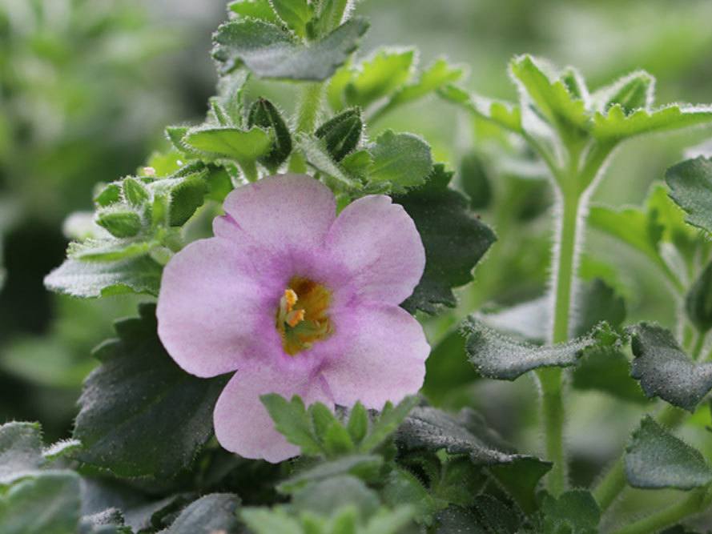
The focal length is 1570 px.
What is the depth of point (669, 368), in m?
0.112
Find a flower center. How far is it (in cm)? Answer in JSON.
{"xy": [303, 315], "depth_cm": 11.3}
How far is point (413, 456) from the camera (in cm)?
11.3
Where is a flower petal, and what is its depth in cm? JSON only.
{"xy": [219, 307], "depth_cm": 10.6}
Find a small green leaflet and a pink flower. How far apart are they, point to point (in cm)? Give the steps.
Small green leaflet: at (142, 405), depth ≈ 11.7 cm
Pink flower: at (295, 307), depth ≈ 11.4 cm
Difference in the image plane ≈ 1.4 cm
Depth difference = 11.7 − 11.4 = 0.3 cm
Straight-line distance = √(difference in the image plane² + depth difference²) = √(1.4² + 0.3²) = 1.4 cm
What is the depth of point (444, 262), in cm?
11.8
